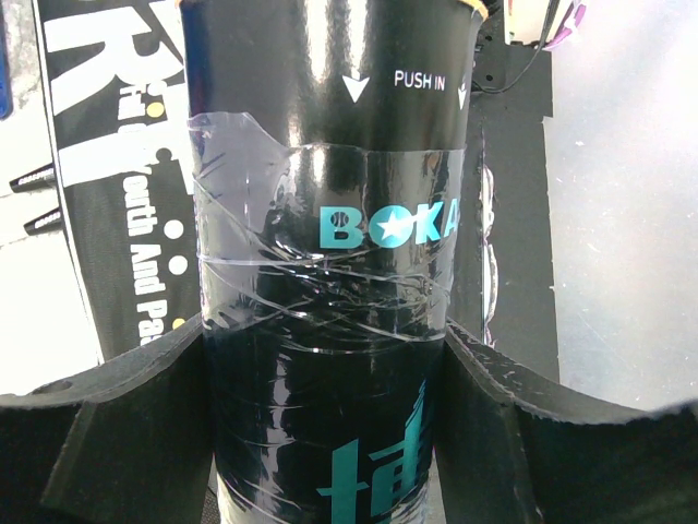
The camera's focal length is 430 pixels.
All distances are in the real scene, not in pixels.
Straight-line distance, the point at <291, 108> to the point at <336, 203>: 17 millimetres.
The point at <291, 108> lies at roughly 71 millimetres from the camera.
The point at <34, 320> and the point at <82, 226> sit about 79 millimetres from each other.
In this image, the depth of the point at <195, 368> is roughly 104 millimetres.
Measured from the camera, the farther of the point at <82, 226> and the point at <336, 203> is the point at <82, 226>.
